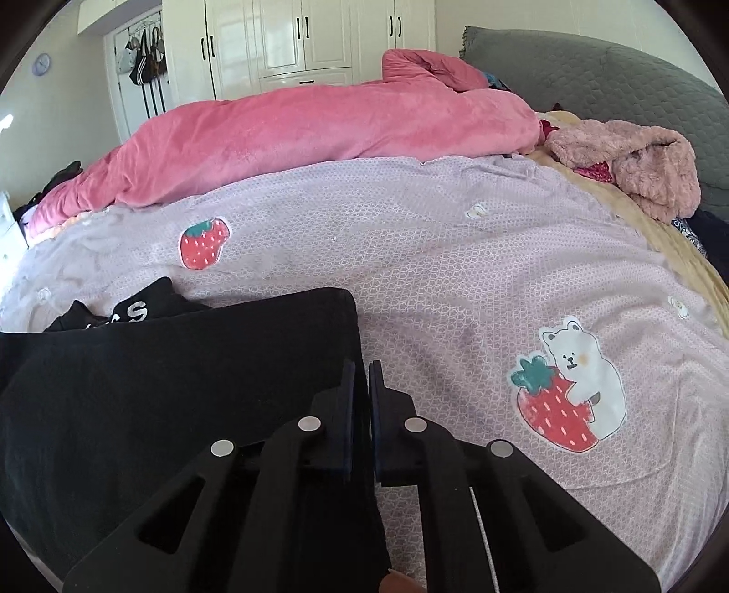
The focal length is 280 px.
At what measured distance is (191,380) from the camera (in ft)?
0.414

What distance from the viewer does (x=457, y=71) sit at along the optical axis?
2.317 feet

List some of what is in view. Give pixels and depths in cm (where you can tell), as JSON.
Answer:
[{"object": "pink duvet", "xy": [318, 132], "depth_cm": 29.7}, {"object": "fluffy pink garment", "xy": [638, 164]}, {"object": "lilac bedspread", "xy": [455, 273], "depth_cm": 19.3}, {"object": "grey headboard", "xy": [592, 77]}]

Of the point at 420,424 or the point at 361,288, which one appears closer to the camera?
the point at 420,424

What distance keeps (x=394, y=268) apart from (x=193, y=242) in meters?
0.196

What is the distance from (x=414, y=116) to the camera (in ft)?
1.068

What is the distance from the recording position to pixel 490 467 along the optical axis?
5.7cm

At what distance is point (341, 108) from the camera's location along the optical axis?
0.296 meters

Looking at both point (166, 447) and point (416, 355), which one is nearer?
point (166, 447)

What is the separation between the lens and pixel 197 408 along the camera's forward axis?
11.5cm

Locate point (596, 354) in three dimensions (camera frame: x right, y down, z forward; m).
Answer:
(0.163, 0.038, 0.141)

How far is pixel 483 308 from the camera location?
175mm

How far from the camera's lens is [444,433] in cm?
7.0

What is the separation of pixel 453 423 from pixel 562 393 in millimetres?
74

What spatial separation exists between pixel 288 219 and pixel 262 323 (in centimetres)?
13.5

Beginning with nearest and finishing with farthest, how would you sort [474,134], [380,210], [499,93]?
1. [380,210]
2. [474,134]
3. [499,93]

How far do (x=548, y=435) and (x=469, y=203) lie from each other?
247mm

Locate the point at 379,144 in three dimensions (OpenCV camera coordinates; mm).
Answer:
(22, -203, 325)
